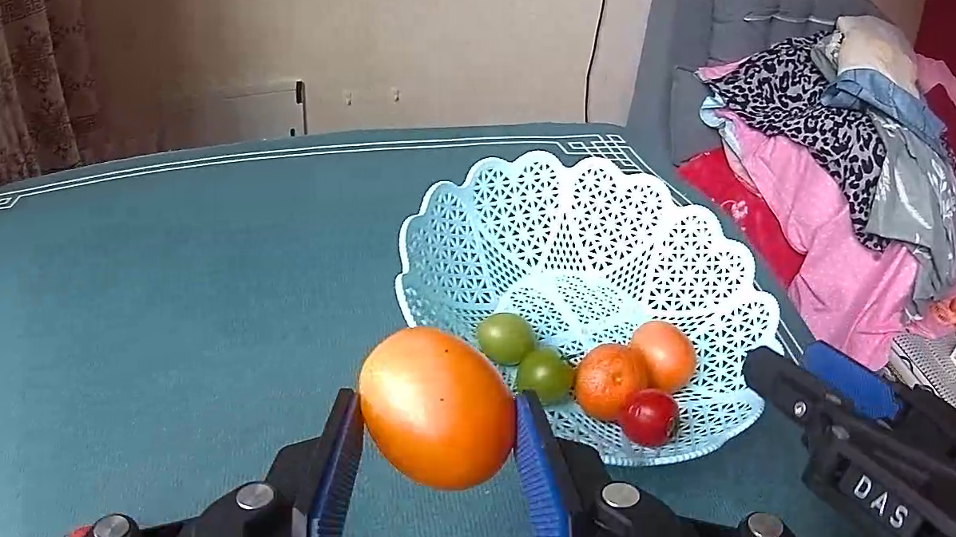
[request] The large smooth orange oval fruit at pixel column 437, row 408 — how wide is it in reality, in m? Number only.
[reply] 0.043
[request] Straight-line distance, the light blue lattice basket at pixel column 588, row 250 to the red tomato at pixel column 649, row 415, in m? Number only.
[reply] 0.147
[request] What distance separates the green tomato at pixel column 503, row 336 from the camera, in m? Number only.
[reply] 0.252
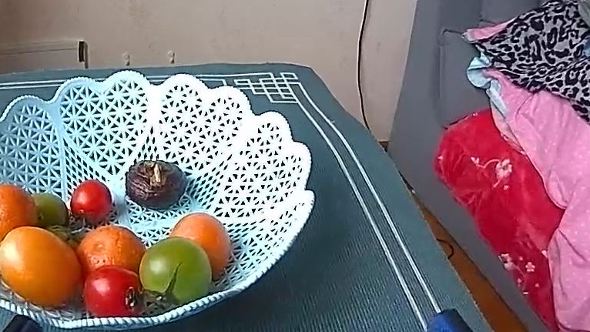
[request] The green tomato at pixel column 172, row 266 — how wide is it in reality, in m? Number only.
[reply] 0.033
[request] Straight-line distance, the dark wrinkled purple fruit at pixel column 152, row 182 to the green tomato at pixel column 172, row 266, in m? Number only.
[reply] 0.096
[request] What distance separates the dark wrinkled purple fruit from the camera, in m? Number only.
[reply] 0.296
